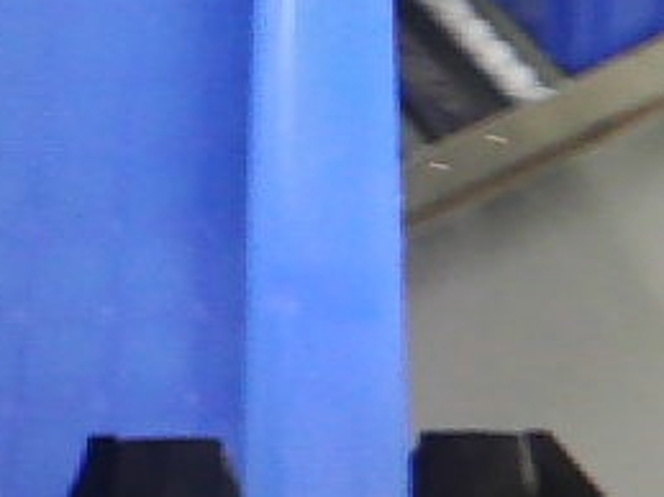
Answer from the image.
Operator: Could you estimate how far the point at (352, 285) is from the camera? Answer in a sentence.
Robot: The point at (352, 285) sits about 4.4 inches away.
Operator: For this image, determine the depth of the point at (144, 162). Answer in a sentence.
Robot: I'd estimate 12.1 inches.
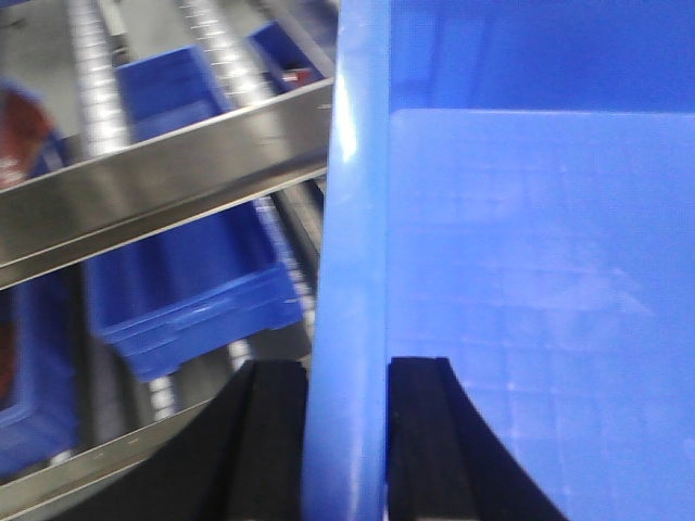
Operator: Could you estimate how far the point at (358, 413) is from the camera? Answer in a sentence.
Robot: The point at (358, 413) sits about 4.0 inches away.
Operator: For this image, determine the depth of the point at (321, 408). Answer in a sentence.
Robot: I'd estimate 4.0 inches.
